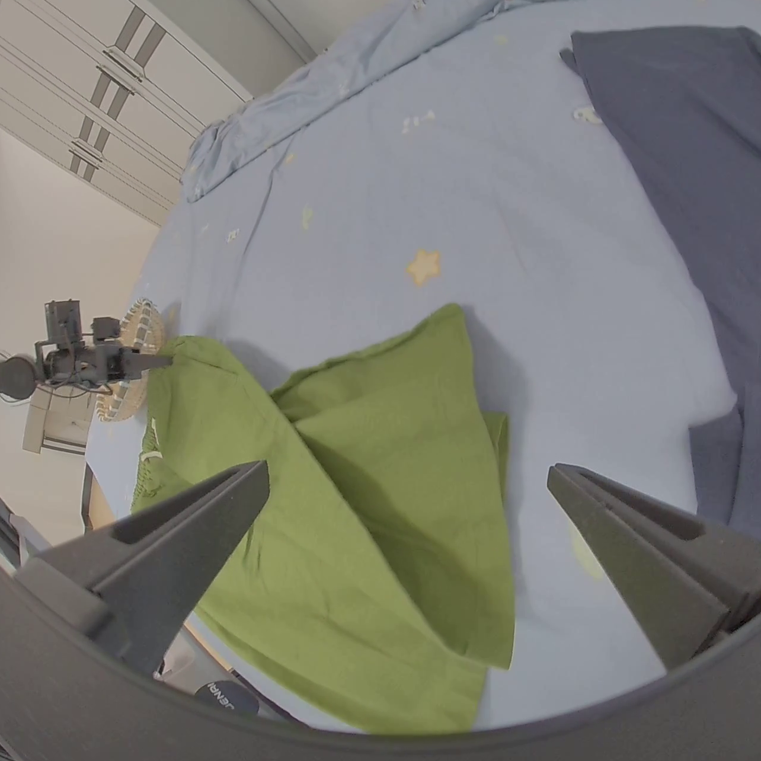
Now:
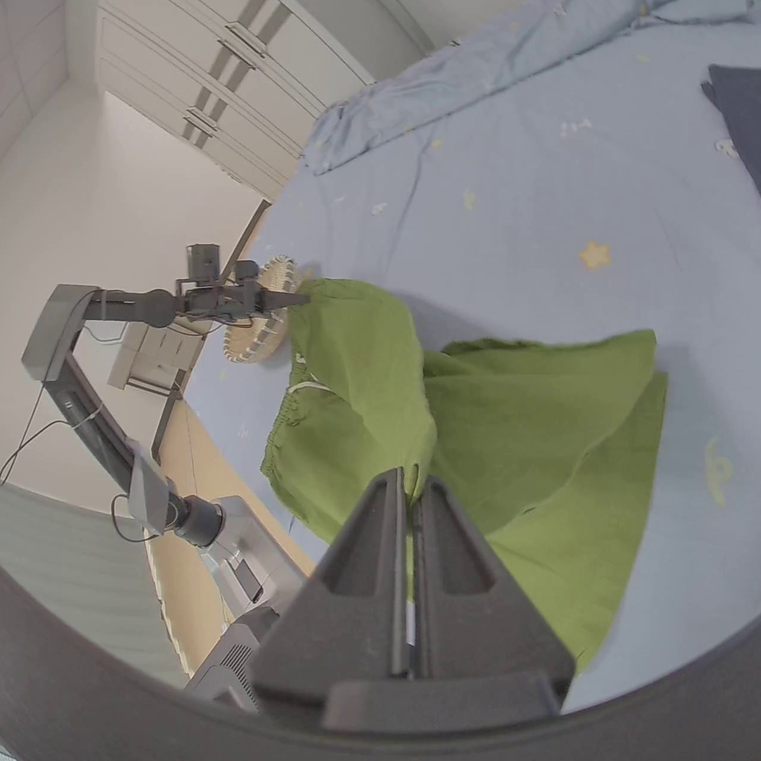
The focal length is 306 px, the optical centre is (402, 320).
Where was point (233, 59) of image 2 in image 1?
[113, 85]
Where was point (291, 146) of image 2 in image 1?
[177, 172]
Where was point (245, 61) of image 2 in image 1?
[124, 87]
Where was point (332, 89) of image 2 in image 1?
[211, 109]
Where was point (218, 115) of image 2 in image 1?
[103, 145]
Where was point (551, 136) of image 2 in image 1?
[393, 135]
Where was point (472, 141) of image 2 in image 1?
[319, 151]
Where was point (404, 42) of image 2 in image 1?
[287, 55]
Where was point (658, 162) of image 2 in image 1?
[503, 144]
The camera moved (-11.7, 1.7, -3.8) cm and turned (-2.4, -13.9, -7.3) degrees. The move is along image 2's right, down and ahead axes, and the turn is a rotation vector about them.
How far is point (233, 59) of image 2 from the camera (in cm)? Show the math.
Match in image 1: (113, 85)
Lens distortion: too large to triangulate
Estimated depth ~ 109.6 cm
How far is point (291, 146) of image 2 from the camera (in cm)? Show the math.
Match in image 1: (177, 172)
Lens distortion: too large to triangulate
Estimated depth ~ 166.6 cm
